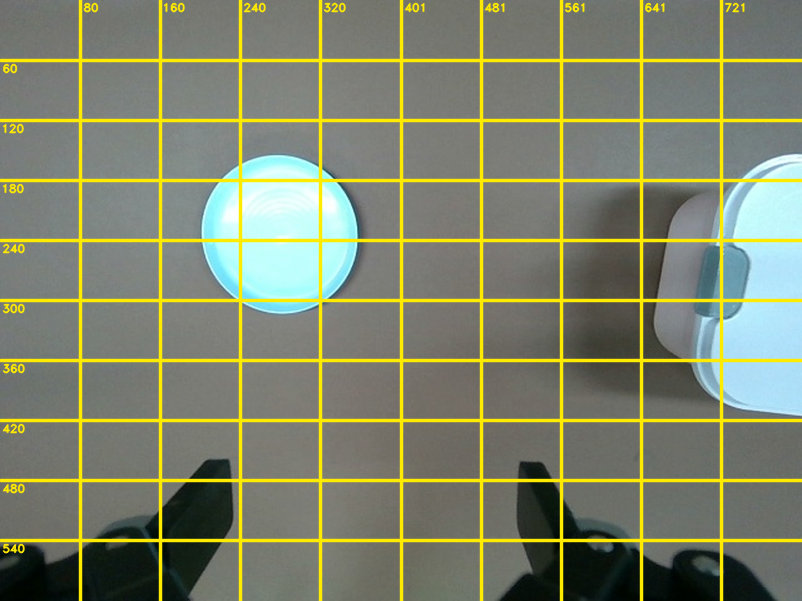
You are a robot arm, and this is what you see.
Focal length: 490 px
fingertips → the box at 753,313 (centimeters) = 43.2
